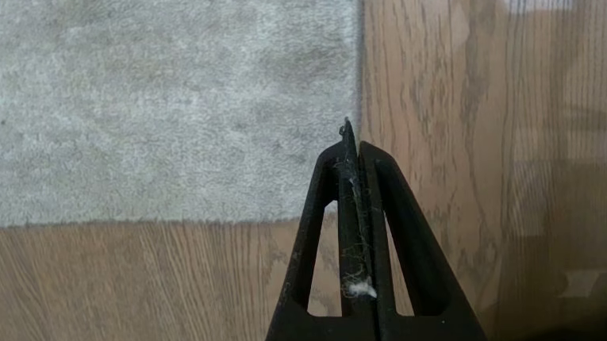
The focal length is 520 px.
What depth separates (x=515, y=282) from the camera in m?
0.542

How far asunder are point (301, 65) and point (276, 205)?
0.132 metres

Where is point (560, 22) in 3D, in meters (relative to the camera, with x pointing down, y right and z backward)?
(-0.129, 0.224, -0.448)

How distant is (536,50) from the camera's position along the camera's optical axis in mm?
457

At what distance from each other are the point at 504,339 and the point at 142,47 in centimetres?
48.5

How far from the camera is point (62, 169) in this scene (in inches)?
19.82

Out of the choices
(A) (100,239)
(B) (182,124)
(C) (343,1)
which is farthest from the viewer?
(A) (100,239)

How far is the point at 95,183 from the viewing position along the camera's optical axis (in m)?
0.505

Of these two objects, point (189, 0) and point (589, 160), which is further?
point (589, 160)

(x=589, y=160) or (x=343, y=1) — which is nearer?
(x=343, y=1)

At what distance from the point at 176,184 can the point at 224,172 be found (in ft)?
0.164

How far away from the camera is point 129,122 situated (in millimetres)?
482

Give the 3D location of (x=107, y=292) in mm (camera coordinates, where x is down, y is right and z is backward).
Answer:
(135, -215, -565)

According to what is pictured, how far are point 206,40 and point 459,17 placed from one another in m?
0.221

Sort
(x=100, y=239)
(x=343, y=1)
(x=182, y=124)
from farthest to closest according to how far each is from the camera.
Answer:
1. (x=100, y=239)
2. (x=182, y=124)
3. (x=343, y=1)

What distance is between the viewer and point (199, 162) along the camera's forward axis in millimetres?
486

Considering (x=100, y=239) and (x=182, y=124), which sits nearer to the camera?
(x=182, y=124)

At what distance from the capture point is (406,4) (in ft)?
1.471

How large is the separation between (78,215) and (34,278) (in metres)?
0.110

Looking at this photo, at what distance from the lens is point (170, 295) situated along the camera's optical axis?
1.850ft

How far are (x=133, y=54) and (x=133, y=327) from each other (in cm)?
30.8

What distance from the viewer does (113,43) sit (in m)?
0.458

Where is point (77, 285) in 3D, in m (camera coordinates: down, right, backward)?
(0.127, -0.248, -0.564)
